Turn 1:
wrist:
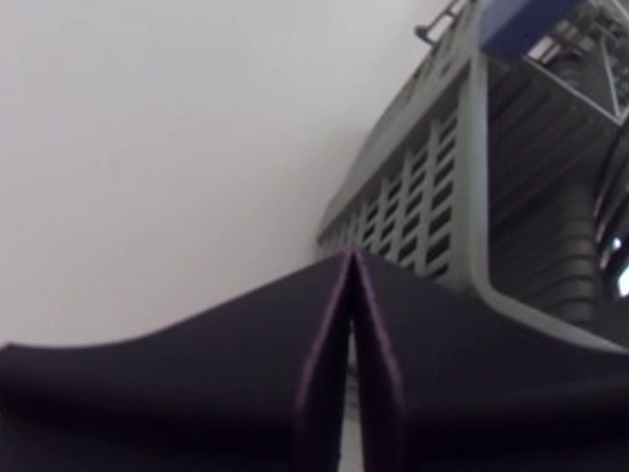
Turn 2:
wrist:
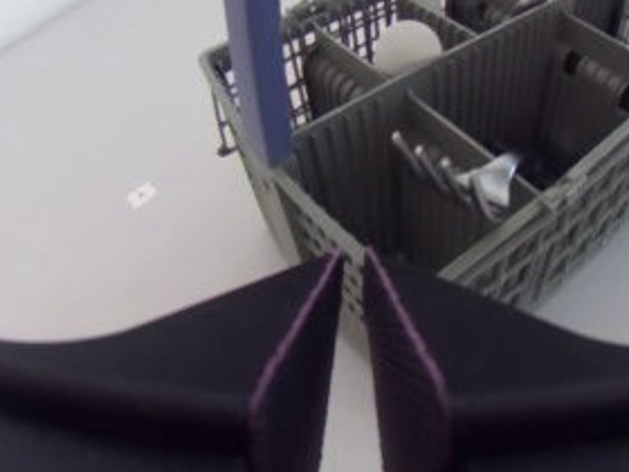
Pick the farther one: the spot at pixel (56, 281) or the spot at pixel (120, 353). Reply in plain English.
Between the spot at pixel (56, 281) and the spot at pixel (120, 353), the greater distance from the camera belongs to the spot at pixel (56, 281).
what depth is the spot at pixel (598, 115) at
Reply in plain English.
The range from the camera to the spot at pixel (598, 115) is 22.1 centimeters.
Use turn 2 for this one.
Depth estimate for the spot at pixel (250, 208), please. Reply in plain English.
The depth of the spot at pixel (250, 208) is 31.2 centimeters.
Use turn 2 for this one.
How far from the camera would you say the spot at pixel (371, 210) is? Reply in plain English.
From the lens, the spot at pixel (371, 210) is about 22.1 centimeters away.
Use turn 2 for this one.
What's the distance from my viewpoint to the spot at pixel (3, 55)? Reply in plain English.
From where the picture was taken, the spot at pixel (3, 55) is about 50.9 centimeters away.
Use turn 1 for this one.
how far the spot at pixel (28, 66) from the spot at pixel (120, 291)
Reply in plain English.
The Euclidean distance from the spot at pixel (28, 66) to the spot at pixel (120, 291) measures 11.0 centimeters.
